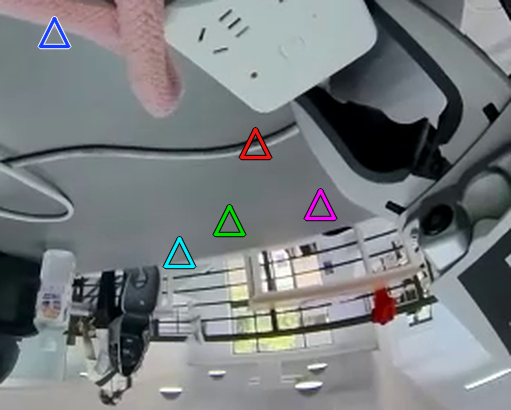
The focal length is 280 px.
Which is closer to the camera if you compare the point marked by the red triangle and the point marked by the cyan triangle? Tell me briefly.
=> Looks like the point marked by the red triangle.
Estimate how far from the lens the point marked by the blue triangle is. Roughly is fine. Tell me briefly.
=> The point marked by the blue triangle sits about 11 cm away.
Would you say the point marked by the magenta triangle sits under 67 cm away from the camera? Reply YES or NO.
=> YES.
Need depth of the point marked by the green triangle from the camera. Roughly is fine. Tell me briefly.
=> Depth: 42 cm.
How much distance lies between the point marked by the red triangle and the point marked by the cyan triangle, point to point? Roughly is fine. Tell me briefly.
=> Best guess: 36 cm.
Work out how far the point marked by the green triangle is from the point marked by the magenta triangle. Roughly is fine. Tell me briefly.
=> Approximately 13 cm.
